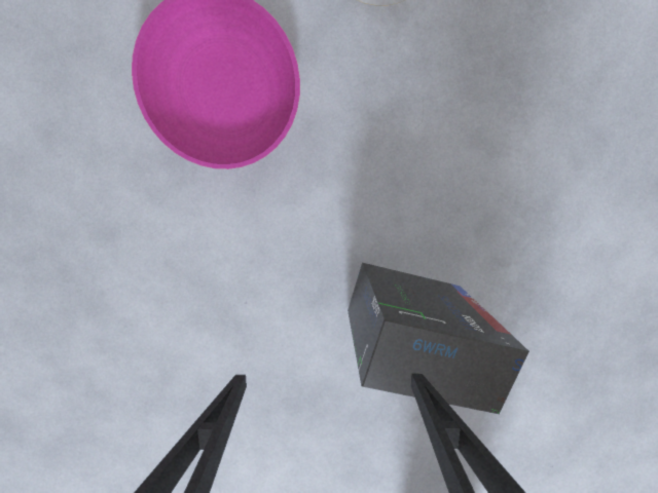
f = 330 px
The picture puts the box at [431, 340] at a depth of 0.17 metres.
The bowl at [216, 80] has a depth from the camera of 0.21 metres.
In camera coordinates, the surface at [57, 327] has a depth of 0.26 metres.
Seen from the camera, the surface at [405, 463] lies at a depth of 0.31 metres.
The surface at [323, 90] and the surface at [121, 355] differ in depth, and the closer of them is the surface at [323, 90].
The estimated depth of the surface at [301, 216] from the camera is 0.24 metres.
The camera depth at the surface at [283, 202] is 0.24 metres.
